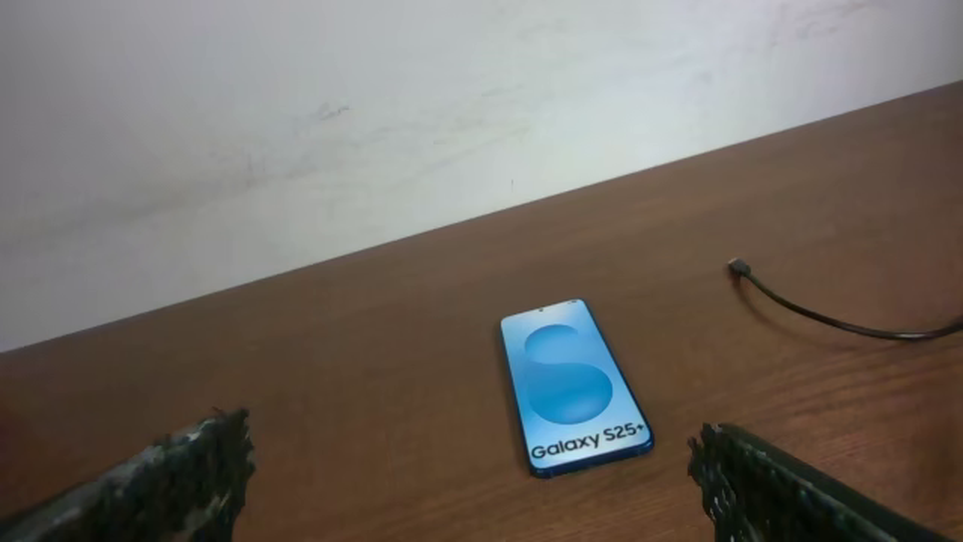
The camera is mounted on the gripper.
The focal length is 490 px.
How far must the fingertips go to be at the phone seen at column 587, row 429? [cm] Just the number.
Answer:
22.3
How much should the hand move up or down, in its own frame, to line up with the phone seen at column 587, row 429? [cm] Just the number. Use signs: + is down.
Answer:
14.6
